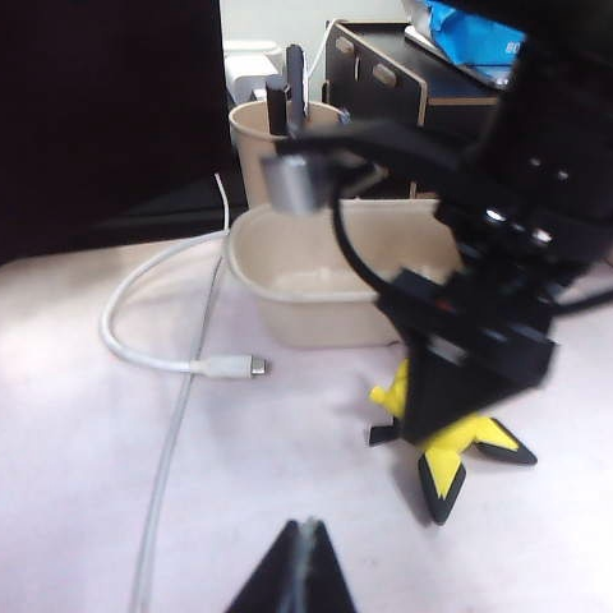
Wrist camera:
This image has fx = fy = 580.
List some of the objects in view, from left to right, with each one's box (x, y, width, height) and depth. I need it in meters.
- white usb cable: [100, 174, 167, 205], 0.302 m
- beige plastic bin: [227, 201, 233, 146], 0.374 m
- toy figurine: [369, 360, 167, 165], 0.246 m
- blue plastic bag: [425, 0, 100, 66], 0.392 m

